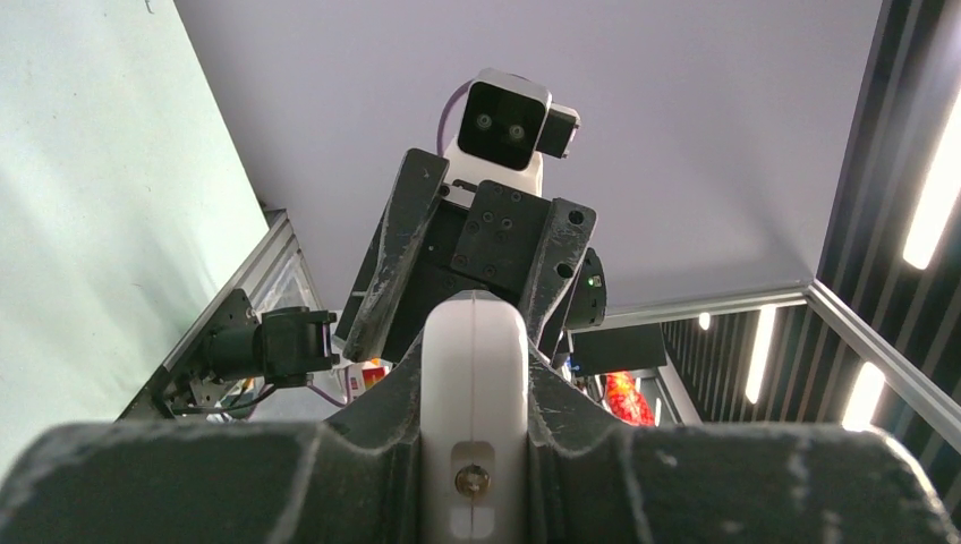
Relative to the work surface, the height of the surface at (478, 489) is 36.2 cm.
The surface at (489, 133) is 36.8 cm above the work surface.
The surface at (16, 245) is 0.0 cm above the work surface.
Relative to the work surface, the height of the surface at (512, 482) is 36.7 cm.
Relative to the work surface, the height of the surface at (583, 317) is 41.1 cm.
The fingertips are 35.8 cm off the work surface.
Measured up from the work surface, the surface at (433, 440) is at 35.6 cm.
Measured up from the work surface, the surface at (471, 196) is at 35.5 cm.
